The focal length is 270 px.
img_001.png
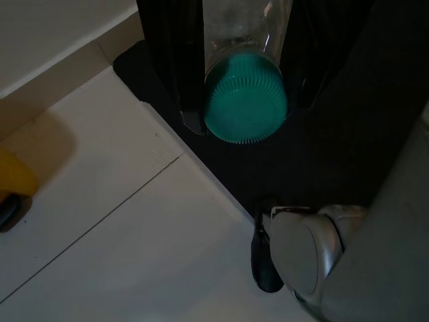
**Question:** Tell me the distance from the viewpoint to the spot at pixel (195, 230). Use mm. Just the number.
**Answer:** 554

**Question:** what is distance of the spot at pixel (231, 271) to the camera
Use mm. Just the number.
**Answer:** 535

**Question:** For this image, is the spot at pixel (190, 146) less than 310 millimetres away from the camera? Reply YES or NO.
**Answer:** NO

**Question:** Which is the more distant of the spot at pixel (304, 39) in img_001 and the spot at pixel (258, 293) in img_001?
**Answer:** spot at pixel (258, 293) in img_001

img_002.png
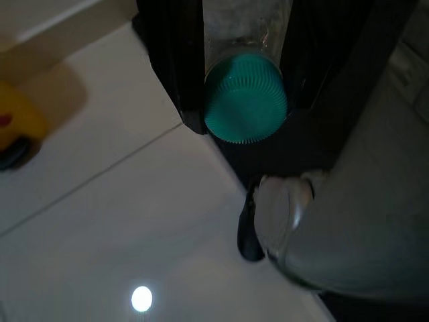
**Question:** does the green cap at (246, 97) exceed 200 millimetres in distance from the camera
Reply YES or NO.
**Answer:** NO

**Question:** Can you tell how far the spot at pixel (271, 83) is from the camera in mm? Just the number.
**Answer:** 82

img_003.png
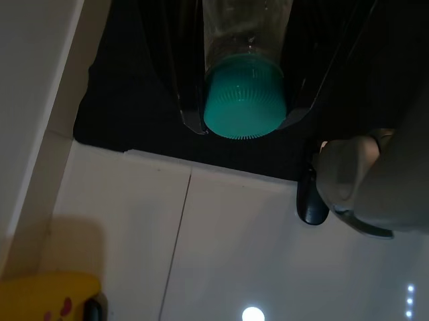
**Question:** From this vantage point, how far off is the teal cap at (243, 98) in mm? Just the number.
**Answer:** 78

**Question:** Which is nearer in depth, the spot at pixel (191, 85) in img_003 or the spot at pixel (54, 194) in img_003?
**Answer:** spot at pixel (191, 85) in img_003

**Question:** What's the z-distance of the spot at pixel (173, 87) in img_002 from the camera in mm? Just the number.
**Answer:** 76

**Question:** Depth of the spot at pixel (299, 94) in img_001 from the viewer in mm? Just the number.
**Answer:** 83

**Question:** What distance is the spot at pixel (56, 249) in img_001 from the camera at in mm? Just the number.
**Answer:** 529

